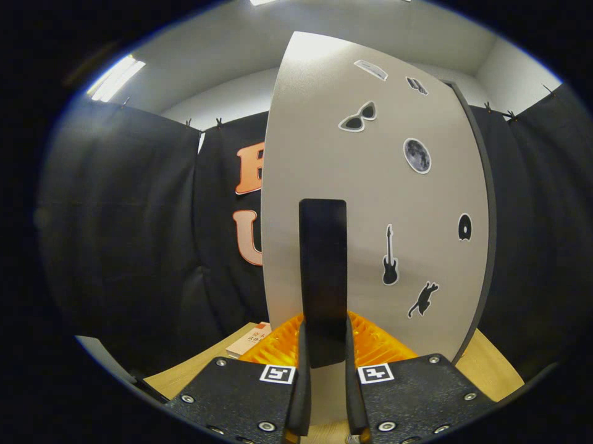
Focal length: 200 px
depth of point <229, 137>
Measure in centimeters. 108.6 cm.
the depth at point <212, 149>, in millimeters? 1111 mm.
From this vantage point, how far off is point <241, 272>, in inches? 37.1 in.
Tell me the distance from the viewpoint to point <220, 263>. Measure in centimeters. 98.2 cm.
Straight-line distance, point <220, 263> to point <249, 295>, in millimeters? 242 mm.
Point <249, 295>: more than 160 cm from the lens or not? No.
